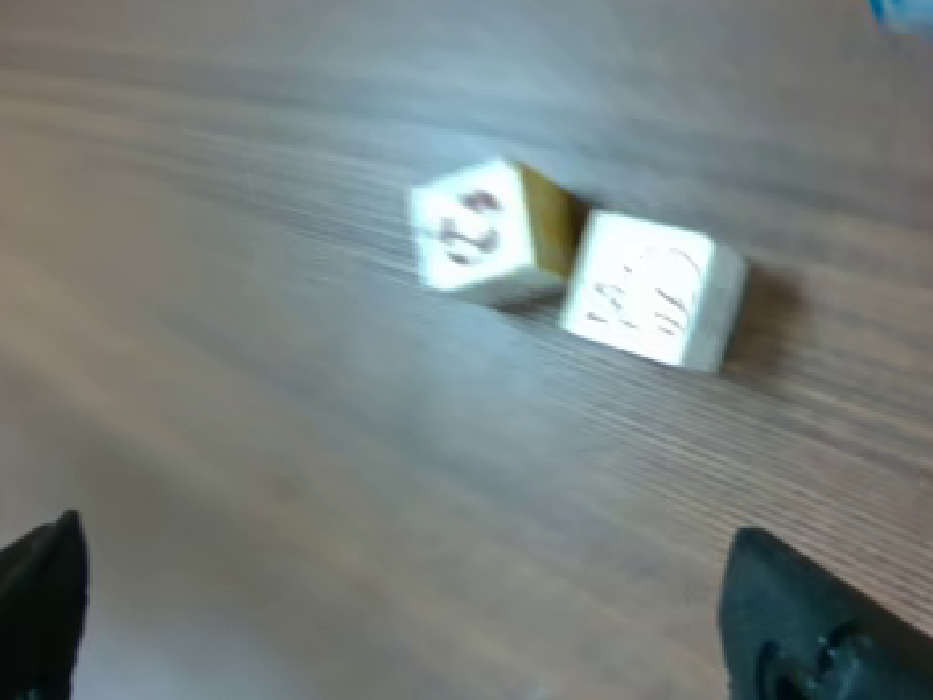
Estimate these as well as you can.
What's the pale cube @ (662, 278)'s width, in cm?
4.0 centimetres
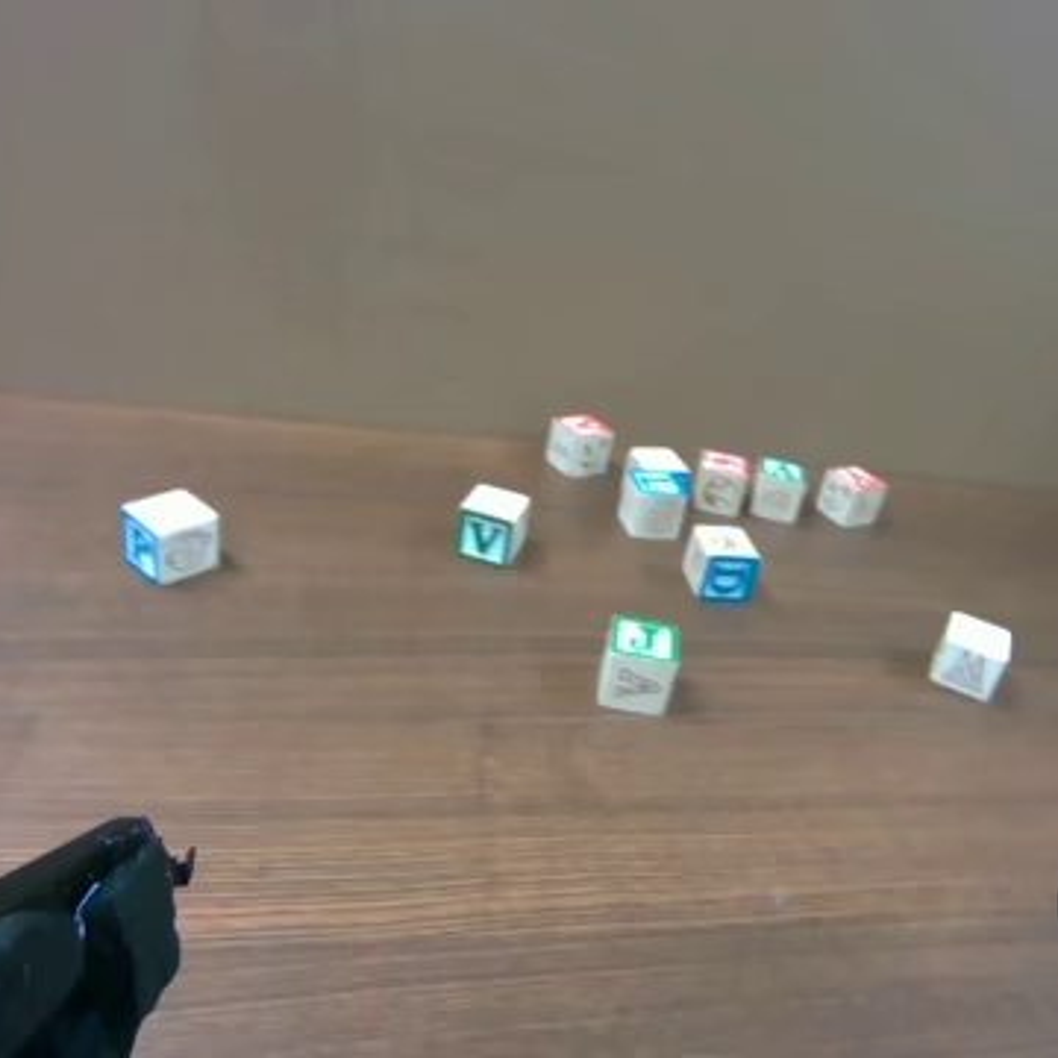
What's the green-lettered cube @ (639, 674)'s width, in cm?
3.3 centimetres
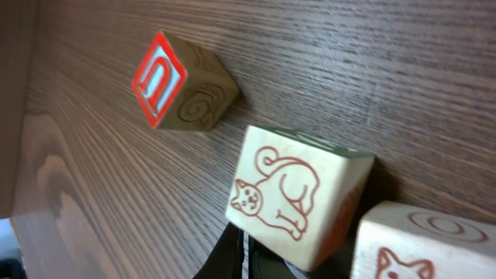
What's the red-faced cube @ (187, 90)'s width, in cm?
4.2 centimetres
